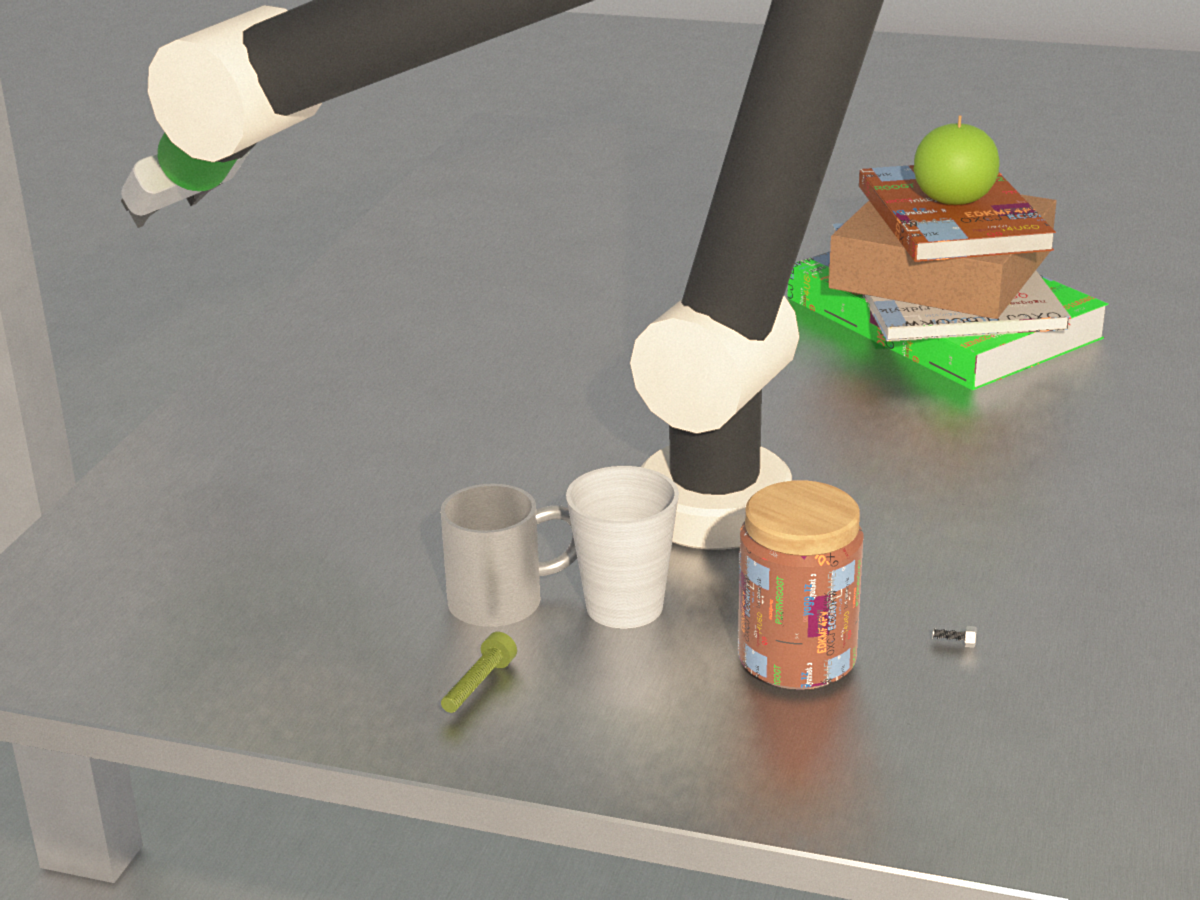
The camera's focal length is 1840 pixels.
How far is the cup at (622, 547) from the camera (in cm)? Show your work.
Actual span ~ 11.2 cm
Endpoints: (622, 466), (622, 627)
Apparent span = 627 - 466 = 161 px
Depth = focal length * actual span / apparent span = 1840 * 11.2 / 161 = 128.0 cm
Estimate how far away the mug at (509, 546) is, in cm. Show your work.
Actual span ~ 9.7 cm
Endpoints: (505, 485), (515, 622)
Apparent span = sqrt((515 - 505)**2 + (622 - 485)**2) = 137 px
Depth = focal length * actual span / apparent span = 1840 * 9.7 / 137 = 130.3 cm
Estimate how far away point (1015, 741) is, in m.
1.163
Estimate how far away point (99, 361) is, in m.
3.711
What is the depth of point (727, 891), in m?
2.337
